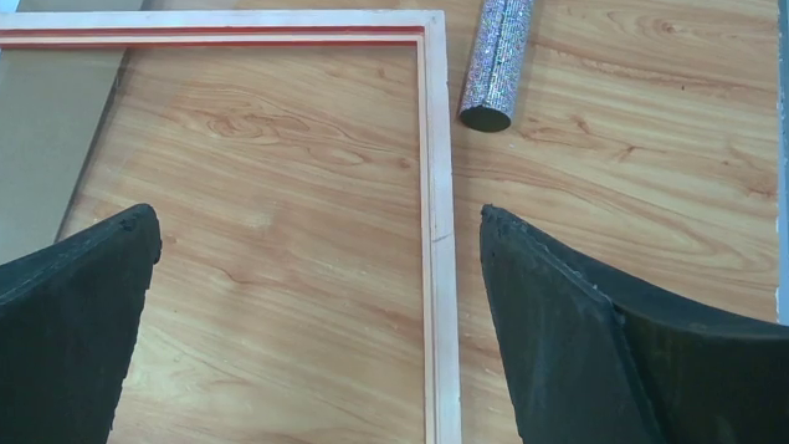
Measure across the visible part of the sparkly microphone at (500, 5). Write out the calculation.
Real size ~ 3.8 cm
Edge pixels: (483, 2), (530, 12)
Size in the image = sqrt((530 - 483)**2 + (12 - 2)**2) = 48 px
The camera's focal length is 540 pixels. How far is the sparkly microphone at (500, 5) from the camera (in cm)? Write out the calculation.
Depth = focal length * real size / size in the image = 540 * 3.8 / 48 = 42.8 cm
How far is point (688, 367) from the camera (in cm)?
5.9
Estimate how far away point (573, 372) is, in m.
0.089
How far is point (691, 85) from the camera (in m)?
0.418
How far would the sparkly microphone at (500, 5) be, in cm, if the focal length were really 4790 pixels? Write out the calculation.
Depth = focal length * real size / size in the image = 4790 * 3.8 / 48 = 379.2 cm
